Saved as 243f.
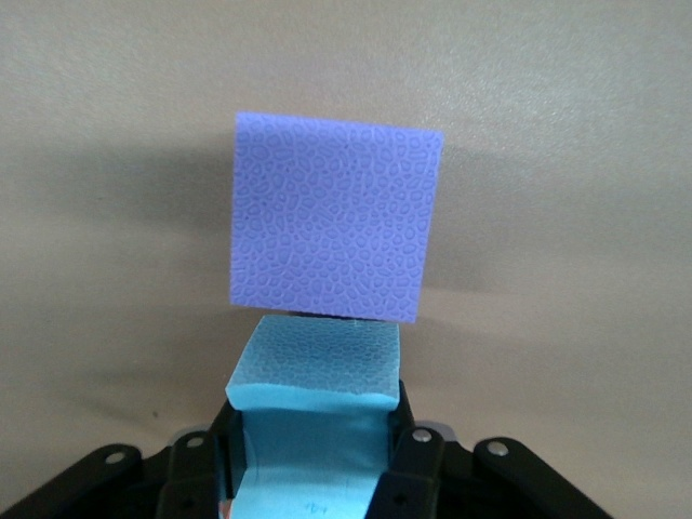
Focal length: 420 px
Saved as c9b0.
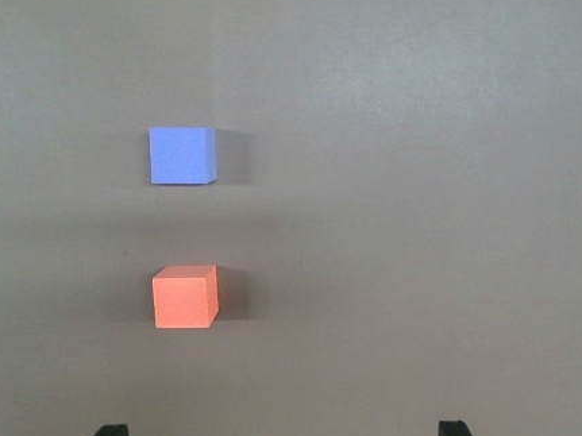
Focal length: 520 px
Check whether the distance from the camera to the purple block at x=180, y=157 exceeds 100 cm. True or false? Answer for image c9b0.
False.
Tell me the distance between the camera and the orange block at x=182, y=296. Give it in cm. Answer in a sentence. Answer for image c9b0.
From the lens, the orange block at x=182, y=296 is about 59.8 cm away.
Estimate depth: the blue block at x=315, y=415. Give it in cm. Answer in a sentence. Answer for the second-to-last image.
The z-distance from the camera to the blue block at x=315, y=415 is 13.3 cm.
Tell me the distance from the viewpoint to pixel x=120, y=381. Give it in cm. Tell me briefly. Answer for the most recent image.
The z-distance from the camera to pixel x=120, y=381 is 68.5 cm.
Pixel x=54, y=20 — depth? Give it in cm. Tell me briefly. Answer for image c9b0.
The picture puts pixel x=54, y=20 at a depth of 61.5 cm.
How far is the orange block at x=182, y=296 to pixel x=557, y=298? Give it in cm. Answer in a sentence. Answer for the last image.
The segment joining the orange block at x=182, y=296 and pixel x=557, y=298 has a length of 45.7 cm.
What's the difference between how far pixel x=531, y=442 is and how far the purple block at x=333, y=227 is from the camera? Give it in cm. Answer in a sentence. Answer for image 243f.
The depth gap between the purple block at x=333, y=227 and the farther pixel x=531, y=442 is 8.4 cm.
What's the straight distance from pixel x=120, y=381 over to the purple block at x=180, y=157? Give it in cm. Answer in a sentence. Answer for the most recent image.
distance from pixel x=120, y=381 to the purple block at x=180, y=157 is roughly 31.8 cm
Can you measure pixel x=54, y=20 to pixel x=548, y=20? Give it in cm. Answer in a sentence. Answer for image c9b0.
Pixel x=548, y=20 lies at a distance from pixel x=54, y=20 of about 56.0 cm.
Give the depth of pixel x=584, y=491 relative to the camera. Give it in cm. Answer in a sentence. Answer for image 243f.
The estimated depth of pixel x=584, y=491 from the camera is 21.0 cm.
